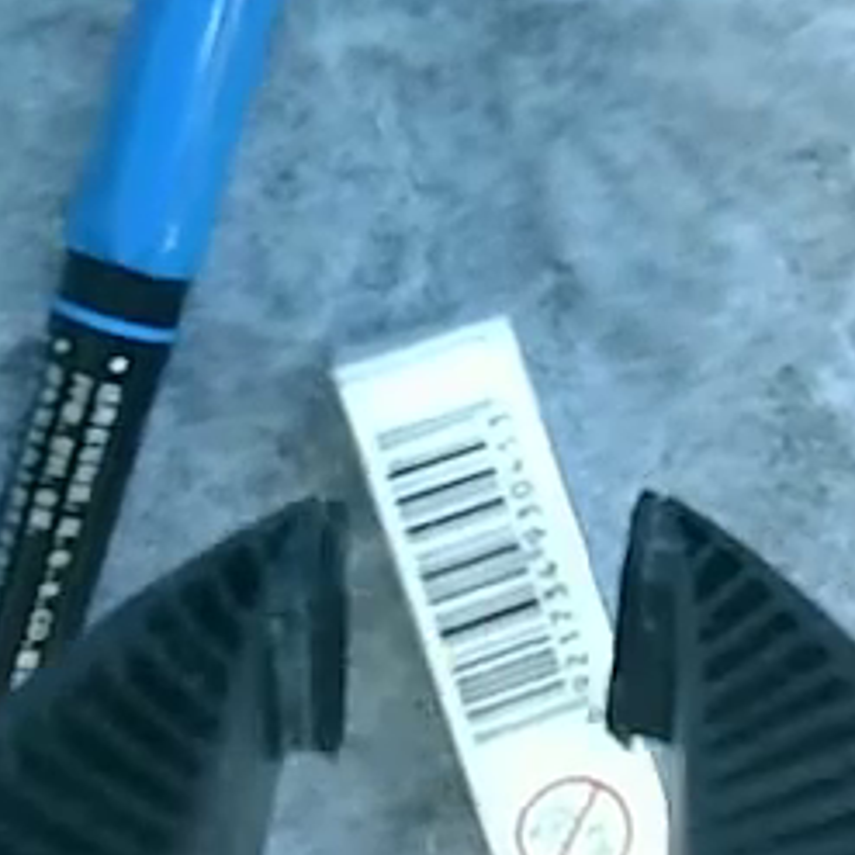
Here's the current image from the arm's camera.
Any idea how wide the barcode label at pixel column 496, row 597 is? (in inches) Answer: 0.4 in
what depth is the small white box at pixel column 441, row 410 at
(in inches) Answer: 5.5 in
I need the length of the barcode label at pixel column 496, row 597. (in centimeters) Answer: 2.9 cm
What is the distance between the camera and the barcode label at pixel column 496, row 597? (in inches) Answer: 5.5 in
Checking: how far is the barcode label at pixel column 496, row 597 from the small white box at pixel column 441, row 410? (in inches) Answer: 0.7 in
